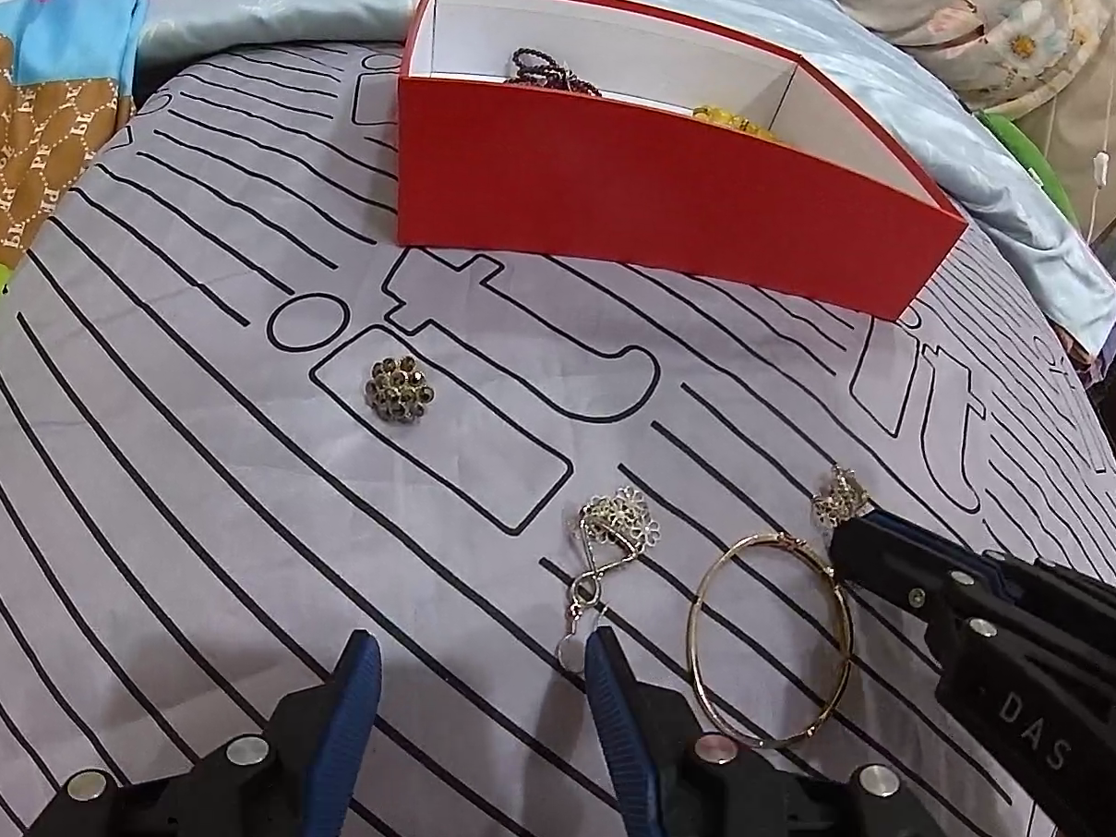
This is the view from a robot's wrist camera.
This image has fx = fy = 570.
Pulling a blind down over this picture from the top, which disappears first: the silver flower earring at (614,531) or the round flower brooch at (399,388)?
the round flower brooch
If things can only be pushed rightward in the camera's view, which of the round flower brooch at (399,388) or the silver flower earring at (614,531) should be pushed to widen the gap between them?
the silver flower earring
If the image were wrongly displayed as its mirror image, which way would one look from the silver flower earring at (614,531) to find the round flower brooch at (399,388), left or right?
right
